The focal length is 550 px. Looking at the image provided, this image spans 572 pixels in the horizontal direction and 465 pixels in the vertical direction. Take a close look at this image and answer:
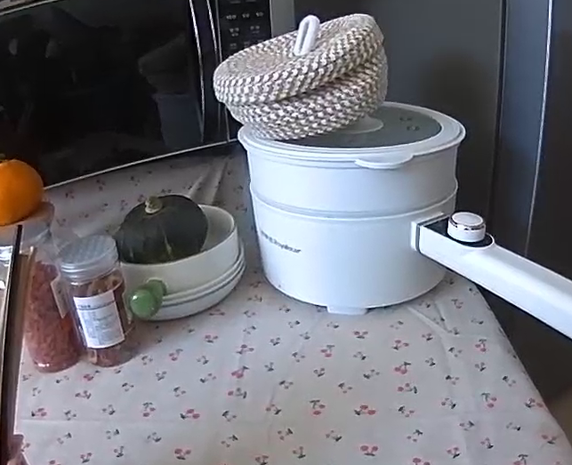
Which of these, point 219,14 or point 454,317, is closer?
point 454,317

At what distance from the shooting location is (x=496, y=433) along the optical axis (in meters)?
0.398

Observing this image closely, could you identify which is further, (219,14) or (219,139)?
(219,139)

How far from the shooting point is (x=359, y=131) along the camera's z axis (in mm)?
549

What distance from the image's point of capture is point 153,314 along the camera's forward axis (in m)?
0.506

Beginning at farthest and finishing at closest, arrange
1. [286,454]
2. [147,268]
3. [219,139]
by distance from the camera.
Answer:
1. [219,139]
2. [147,268]
3. [286,454]

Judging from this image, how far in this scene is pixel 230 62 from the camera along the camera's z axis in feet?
1.789

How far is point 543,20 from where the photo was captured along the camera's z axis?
20.50 inches

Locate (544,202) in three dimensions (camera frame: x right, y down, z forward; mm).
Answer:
(305, -48, 606)

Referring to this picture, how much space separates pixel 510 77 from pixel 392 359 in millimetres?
357

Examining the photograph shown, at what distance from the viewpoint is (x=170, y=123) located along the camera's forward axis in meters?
0.721

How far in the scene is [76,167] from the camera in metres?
0.684

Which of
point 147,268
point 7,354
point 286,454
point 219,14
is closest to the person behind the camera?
point 7,354

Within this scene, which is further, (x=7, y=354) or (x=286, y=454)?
(x=286, y=454)

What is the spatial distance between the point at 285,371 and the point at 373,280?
128mm

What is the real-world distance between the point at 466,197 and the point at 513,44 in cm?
22.2

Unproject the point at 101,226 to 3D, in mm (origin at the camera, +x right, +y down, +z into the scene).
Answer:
(-256, -17, 742)

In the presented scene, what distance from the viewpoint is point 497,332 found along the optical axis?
20.46 inches

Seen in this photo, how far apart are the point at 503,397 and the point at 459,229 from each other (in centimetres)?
15.4

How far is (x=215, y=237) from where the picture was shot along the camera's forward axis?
61.4 centimetres

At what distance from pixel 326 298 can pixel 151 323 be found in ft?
0.628

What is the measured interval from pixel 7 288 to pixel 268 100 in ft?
0.911

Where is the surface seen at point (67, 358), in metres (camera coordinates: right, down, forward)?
(-0.224, 0.119, 0.516)
